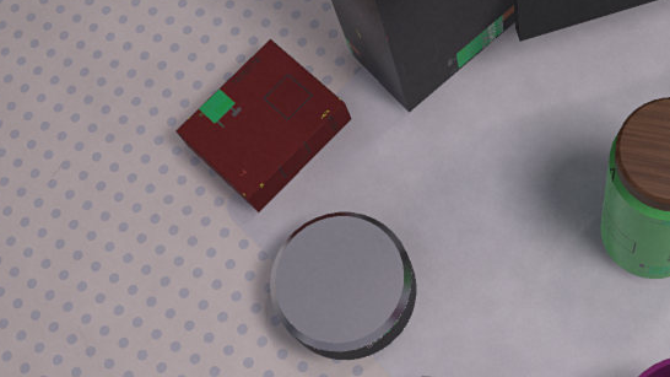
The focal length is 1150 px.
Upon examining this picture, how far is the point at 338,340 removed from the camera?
66.4 cm

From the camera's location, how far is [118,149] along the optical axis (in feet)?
2.529

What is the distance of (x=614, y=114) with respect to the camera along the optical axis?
0.716 meters

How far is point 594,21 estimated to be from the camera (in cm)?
74.0

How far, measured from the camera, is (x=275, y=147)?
0.719 meters

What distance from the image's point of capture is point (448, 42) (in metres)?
0.701

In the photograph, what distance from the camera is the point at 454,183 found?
2.362 feet

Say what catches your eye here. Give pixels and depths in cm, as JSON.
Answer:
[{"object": "jar", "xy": [665, 186], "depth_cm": 55.3}, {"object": "can", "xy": [344, 285], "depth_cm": 67.4}, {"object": "box", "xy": [264, 124], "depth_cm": 72.6}]

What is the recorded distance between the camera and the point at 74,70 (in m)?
0.797

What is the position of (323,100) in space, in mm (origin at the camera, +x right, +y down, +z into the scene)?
(-7, -56, 724)
